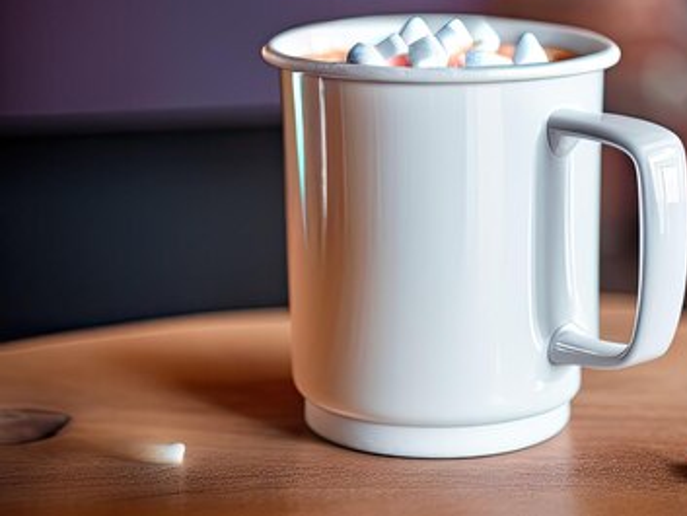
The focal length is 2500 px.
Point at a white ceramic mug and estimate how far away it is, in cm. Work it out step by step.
Pixel: (462, 240)
Opposite edges: (442, 14), (462, 454)
Size in pixels = sqrt((462 - 442)**2 + (454 - 14)**2) = 440 px
Real size ~ 11.3 cm
Distance from the camera = focal length * real size / size in pixels = 2500 * 11.3 / 440 = 64.2 cm
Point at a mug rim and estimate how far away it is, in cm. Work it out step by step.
Pixel: (388, 24)
Opposite edges: (263, 47), (617, 51)
Size in pixels = sqrt((617 - 263)**2 + (51 - 47)**2) = 354 px
Real size ~ 9.6 cm
Distance from the camera = focal length * real size / size in pixels = 2500 * 9.6 / 354 = 67.8 cm
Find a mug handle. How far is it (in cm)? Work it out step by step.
Pixel: (650, 238)
Opposite edges: (635, 119), (635, 365)
Size in pixels = 365 - 119 = 246 px
Real size ~ 6.1 cm
Distance from the camera = focal length * real size / size in pixels = 2500 * 6.1 / 246 = 62.0 cm
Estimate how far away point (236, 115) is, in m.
1.03
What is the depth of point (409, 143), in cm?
63.1
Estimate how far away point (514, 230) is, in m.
0.64
